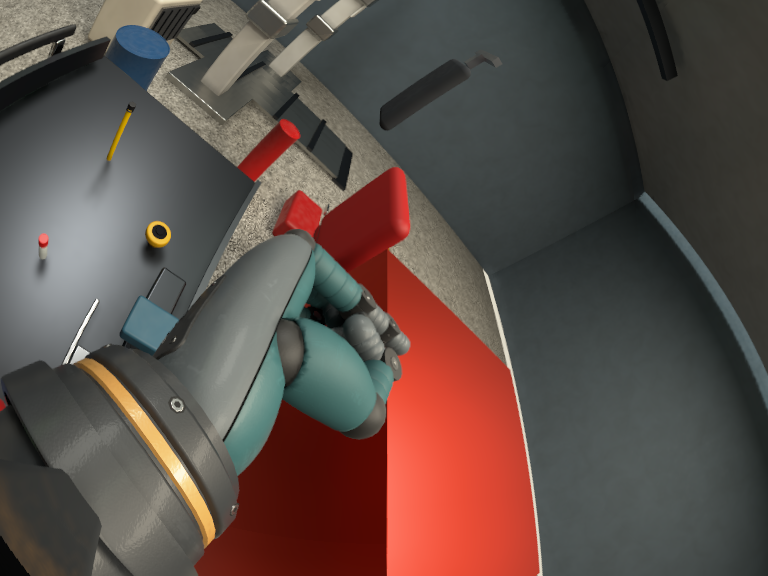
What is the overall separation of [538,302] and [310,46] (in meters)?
5.78

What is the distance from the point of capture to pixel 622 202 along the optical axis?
5491 millimetres

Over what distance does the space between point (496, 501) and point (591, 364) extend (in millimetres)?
4942

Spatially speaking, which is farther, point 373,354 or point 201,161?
point 201,161

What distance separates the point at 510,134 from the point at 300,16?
3.77m

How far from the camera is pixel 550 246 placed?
6.44 meters

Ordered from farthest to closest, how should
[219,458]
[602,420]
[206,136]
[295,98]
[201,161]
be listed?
[602,420], [295,98], [206,136], [201,161], [219,458]

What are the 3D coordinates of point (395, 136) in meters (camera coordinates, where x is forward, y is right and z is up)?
(4.860, 0.185, 2.438)

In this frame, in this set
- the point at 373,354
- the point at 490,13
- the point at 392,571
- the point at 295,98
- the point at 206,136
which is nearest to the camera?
the point at 373,354

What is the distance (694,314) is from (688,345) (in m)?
0.57

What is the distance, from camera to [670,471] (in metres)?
2.79

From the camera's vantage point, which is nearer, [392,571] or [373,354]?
[373,354]

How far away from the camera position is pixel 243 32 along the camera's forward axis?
1.67 m

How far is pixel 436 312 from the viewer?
1.04m

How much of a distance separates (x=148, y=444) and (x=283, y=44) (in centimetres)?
527.7

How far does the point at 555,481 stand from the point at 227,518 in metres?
5.55

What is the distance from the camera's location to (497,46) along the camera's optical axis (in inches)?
143.65

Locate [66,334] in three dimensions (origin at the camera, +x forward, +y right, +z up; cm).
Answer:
(31.9, -47.5, -7.0)

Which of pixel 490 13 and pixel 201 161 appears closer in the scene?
pixel 201 161

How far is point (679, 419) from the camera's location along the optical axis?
3.09 m

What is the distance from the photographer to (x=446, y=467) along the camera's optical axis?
0.69 meters

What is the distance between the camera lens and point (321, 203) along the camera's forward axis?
2727 mm

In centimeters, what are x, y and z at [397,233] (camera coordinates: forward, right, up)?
(106.3, 4.4, 18.0)
